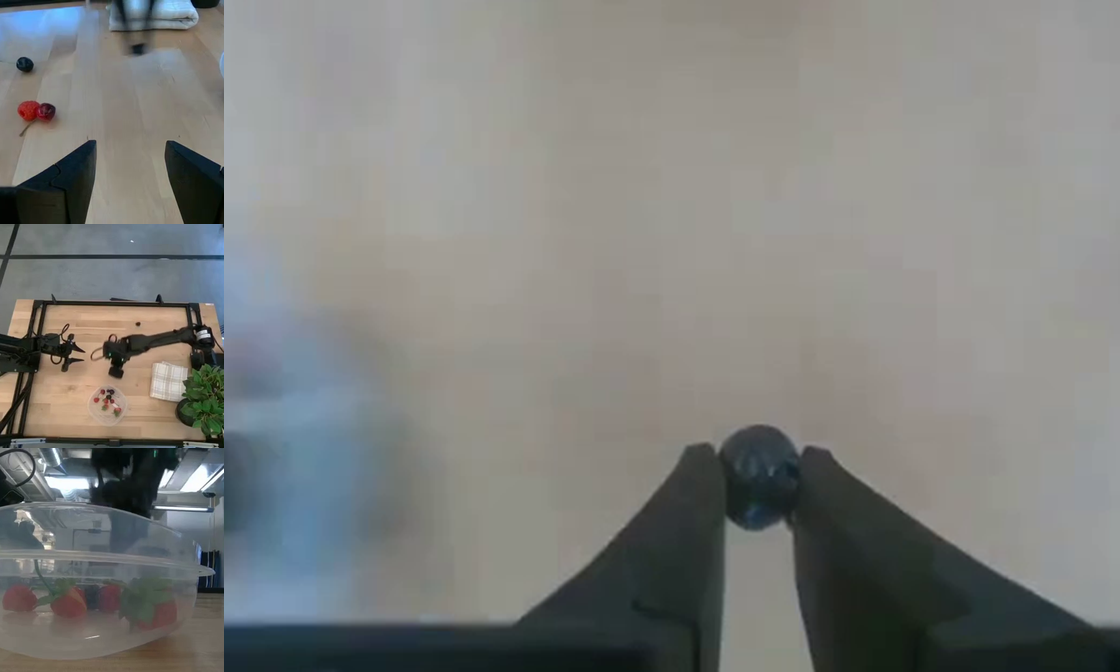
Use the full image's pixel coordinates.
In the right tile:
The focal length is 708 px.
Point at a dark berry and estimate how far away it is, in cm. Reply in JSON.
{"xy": [758, 477], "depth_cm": 10.6}
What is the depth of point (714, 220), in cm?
19.7
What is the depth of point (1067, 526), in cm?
18.1
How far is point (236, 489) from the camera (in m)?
0.21
